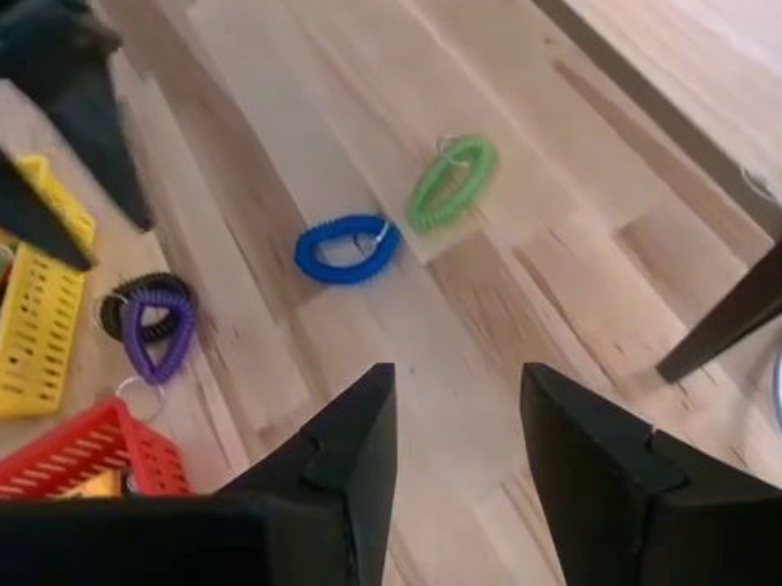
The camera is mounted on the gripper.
Question: 0.8 in wide hole, the purple coil at (161, 299) pass or not
True or false?
Answer: false

Question: In the real world, how wide is the green coil at (467, 153) in inches?
Answer: Just about 1.3 in.

Question: Give me a length estimate for the blue coil at (358, 225). Report lengths in inches.
Answer: Maybe 2.3 in.

Question: longest dimension the green coil at (467, 153)
Report lengths in inches.
Answer: Maybe 2.7 in.

